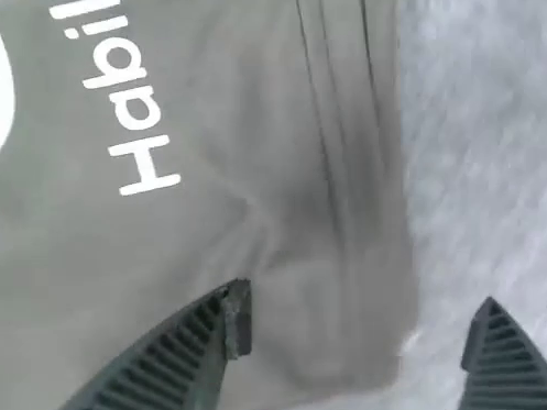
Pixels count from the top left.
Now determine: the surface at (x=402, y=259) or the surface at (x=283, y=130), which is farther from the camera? The surface at (x=402, y=259) is farther.
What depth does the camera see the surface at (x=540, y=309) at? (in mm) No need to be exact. Roughly 203 millimeters.
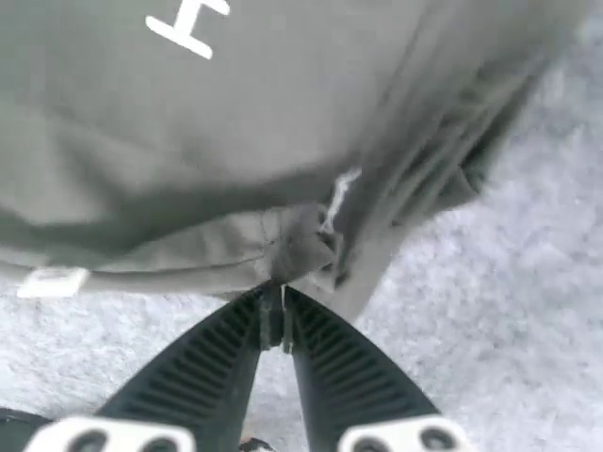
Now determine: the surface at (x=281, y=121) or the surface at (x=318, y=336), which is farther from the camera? The surface at (x=281, y=121) is farther.
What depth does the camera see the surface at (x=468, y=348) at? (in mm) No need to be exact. Roughly 210 millimeters.
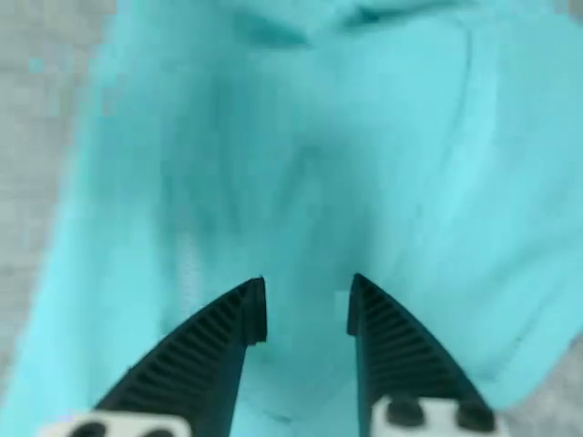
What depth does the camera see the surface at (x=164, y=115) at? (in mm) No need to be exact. Roughly 153 millimeters.
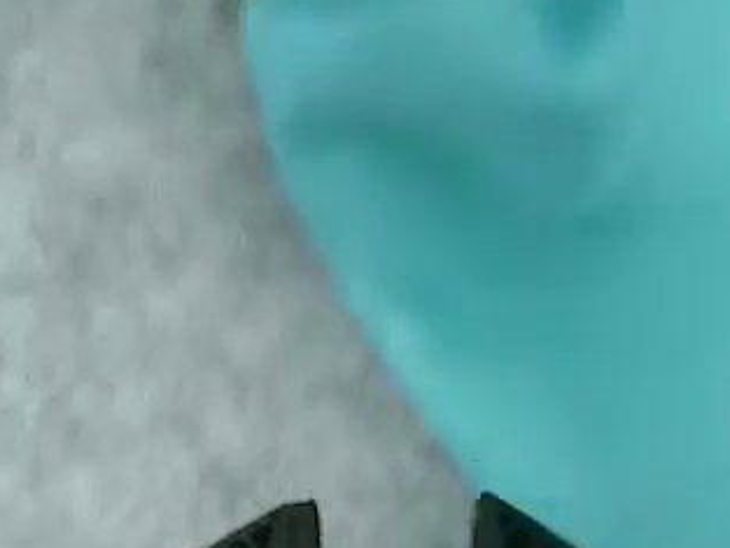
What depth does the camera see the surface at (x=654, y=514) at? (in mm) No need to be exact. Roughly 184 millimeters.
